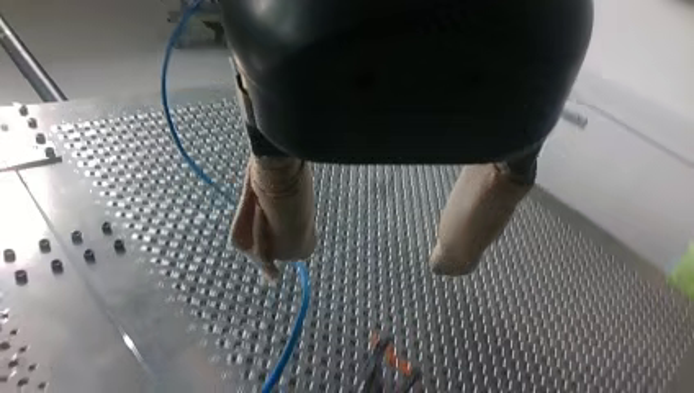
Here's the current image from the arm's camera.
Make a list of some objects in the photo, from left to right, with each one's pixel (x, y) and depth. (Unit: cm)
black bolt: [20, 275]; 45.8 cm
metal rod: [41, 82]; 74.9 cm

